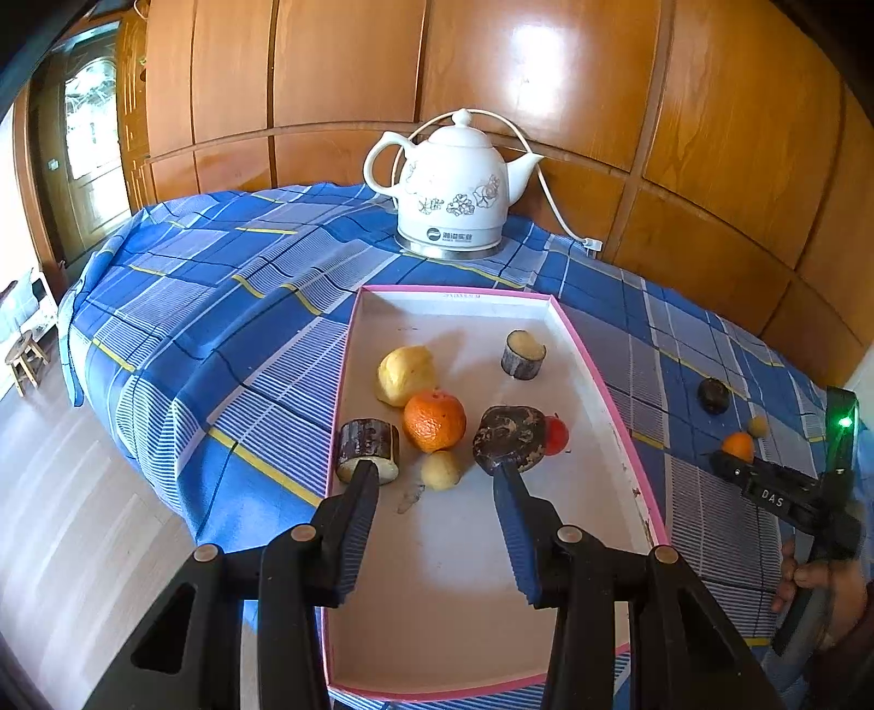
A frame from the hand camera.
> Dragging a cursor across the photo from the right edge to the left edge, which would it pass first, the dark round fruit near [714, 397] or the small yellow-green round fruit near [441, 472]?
the dark round fruit
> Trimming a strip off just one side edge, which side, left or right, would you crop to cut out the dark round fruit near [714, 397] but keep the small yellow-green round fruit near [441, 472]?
right
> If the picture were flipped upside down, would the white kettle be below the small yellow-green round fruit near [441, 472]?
yes
